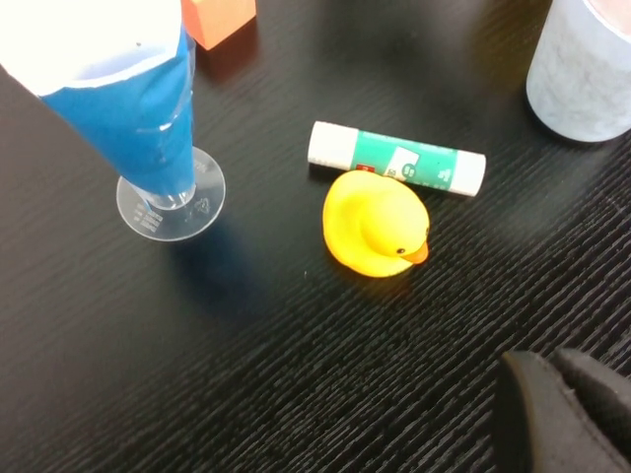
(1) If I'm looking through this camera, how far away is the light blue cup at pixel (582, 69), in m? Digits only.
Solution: 0.259
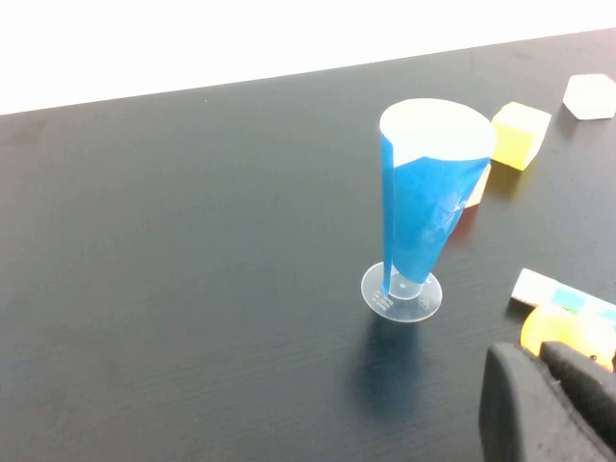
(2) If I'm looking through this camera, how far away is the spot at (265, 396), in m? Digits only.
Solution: 0.322
